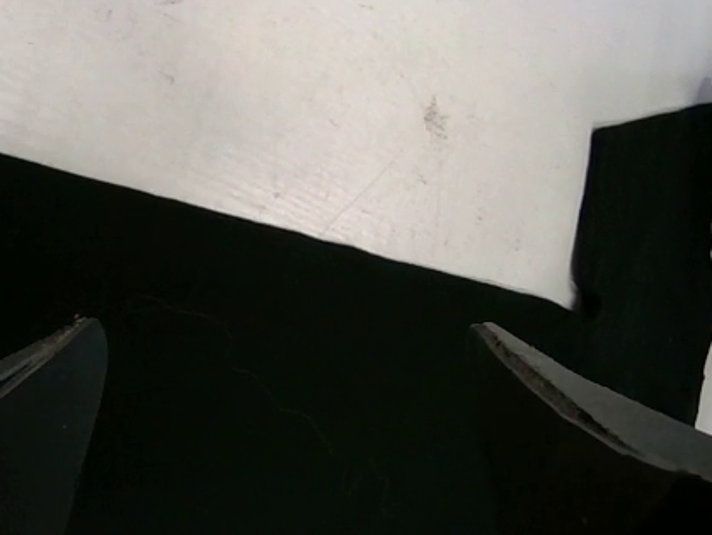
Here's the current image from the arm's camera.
For this image, determine the depth of the spot at pixel 615,178. Give it in m.
0.418

I'd like the distance from the camera to the spot at pixel 29,484. Give it in m.
0.106

What's the depth of the spot at pixel 247,287 in this frame in m?
0.243

Give me the depth of the spot at pixel 510,302. Give it in m.
0.361

Straight-line distance, the spot at pixel 343,159 to the spot at pixel 564,307 in m?
0.197

Is the spot at pixel 564,307 nearer the camera than the spot at pixel 343,159, or is it the reverse?
spot at pixel 343,159

From this vantage point, how far off is the spot at pixel 24,2 in m?
0.176

